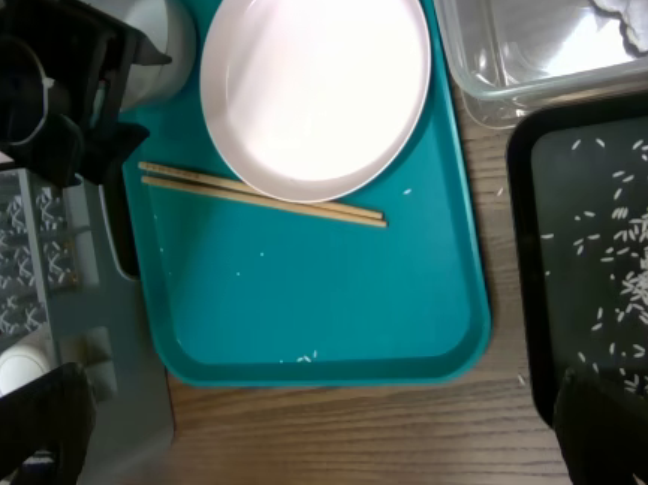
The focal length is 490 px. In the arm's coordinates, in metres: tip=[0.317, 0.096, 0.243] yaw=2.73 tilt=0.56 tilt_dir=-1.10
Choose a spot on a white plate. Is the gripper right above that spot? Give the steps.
White plate: at (315, 71)
Spot straight below the gripper: (490, 238)
Offset right in the picture ≈ -0.128 m
Offset up in the picture ≈ 0.119 m
Picture right, in the arm's axes = (cos(yaw), sin(yaw)) = (cos(2.73), sin(2.73)) = (-0.916, 0.400)
Picture up, in the arm's axes = (-sin(yaw), cos(yaw)) = (-0.400, -0.916)
Move = offset right × picture right + offset up × picture up = -0.128 × (-0.916, 0.400) + 0.119 × (-0.400, -0.916) = (0.070, -0.160) m
New position = tip + move = (0.317, 0.096) + (0.070, -0.160) = (0.387, -0.064) m
Length of the move = √(0.070² + (-0.160)²) = 0.175 m
Lined up (within 0.02 m)? 0.175 ≥ 0.02, so no
